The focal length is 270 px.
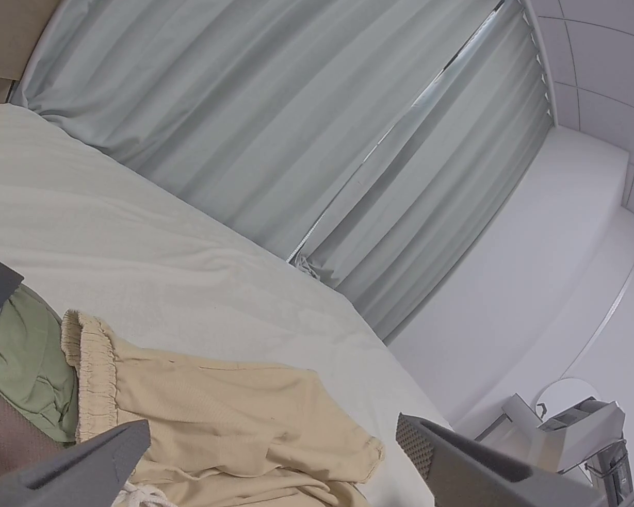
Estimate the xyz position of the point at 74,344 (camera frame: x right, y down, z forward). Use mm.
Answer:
(-206, 73, 161)

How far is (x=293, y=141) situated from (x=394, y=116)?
0.565 metres

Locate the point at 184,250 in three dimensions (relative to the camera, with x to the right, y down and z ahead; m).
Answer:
(-0.314, -0.012, 0.593)

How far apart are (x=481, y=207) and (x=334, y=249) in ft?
4.342

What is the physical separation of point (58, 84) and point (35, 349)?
40.50 inches

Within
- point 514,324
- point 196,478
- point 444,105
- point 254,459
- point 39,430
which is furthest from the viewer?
point 514,324

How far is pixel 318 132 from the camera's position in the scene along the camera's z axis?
3.833 ft

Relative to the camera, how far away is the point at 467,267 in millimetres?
2146

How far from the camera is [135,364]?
0.173 metres

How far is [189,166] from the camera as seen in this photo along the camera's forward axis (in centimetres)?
98.5

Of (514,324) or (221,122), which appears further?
(514,324)

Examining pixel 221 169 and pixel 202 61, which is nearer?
pixel 202 61

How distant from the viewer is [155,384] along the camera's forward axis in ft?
0.556

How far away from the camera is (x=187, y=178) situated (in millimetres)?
1005

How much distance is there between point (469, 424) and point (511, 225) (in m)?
1.675

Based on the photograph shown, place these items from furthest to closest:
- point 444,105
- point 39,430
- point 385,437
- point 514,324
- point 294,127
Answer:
point 514,324
point 444,105
point 294,127
point 385,437
point 39,430

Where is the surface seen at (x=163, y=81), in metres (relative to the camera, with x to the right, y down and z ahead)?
(-0.514, -0.640, 0.780)

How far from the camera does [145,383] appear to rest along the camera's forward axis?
0.164 m

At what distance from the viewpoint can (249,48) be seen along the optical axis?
0.893 meters

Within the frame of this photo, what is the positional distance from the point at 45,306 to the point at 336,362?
25.44 inches

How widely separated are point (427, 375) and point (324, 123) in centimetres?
201.8

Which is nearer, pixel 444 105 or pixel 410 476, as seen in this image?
pixel 410 476

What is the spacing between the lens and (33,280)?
199 mm
